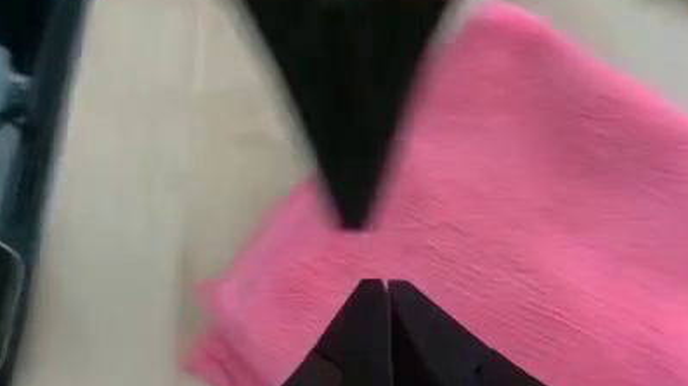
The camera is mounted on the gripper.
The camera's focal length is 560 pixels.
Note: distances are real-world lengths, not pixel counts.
**Question:** Tell me the distance between pixel (519, 321) and pixel (104, 314). Roughly is fine.
**Answer:** 14 centimeters

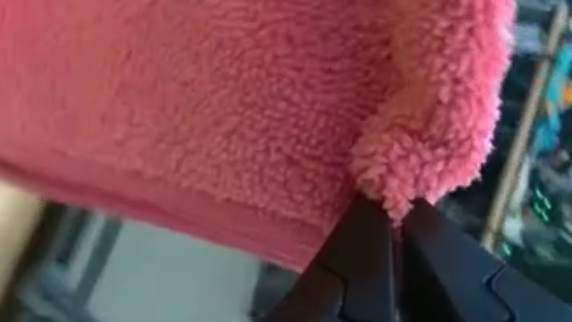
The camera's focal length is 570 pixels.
**Question:** Tell me the distance between pixel (144, 63) and pixel (25, 174). Roughly is fine.
**Answer:** 5 centimeters

